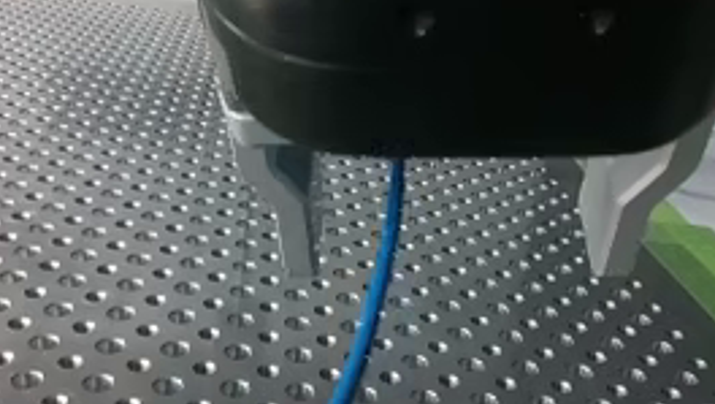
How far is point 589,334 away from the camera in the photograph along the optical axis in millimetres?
311

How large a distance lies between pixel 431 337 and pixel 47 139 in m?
0.238

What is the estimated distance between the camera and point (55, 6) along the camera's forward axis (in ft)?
2.289

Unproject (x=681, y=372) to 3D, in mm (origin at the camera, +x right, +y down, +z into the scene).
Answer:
(118, 62, 295)

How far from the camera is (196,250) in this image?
0.333 metres

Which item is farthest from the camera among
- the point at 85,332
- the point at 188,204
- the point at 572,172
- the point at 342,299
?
the point at 572,172

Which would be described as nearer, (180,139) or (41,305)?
(41,305)

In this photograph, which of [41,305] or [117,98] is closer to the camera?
[41,305]

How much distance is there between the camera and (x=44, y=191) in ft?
1.201

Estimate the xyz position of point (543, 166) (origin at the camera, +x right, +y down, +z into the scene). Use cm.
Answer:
(11.1, -2.1, 48.8)

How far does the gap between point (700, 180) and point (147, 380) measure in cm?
40.1

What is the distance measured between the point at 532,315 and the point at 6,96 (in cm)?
32.4

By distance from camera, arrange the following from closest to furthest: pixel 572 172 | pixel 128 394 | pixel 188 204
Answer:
pixel 128 394
pixel 188 204
pixel 572 172

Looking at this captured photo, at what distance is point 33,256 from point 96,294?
0.114ft

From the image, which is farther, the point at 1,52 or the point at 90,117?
the point at 1,52

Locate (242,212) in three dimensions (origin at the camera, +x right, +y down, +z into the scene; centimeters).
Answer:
(-5.2, 0.5, 37.2)

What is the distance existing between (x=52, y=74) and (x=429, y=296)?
1.050 feet

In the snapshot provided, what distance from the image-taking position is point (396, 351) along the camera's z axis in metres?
0.284

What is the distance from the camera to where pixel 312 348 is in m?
0.278

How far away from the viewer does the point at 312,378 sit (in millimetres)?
263

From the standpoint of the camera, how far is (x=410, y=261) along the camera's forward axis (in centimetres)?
34.9

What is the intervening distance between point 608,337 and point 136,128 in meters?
0.276

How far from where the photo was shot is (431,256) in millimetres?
358
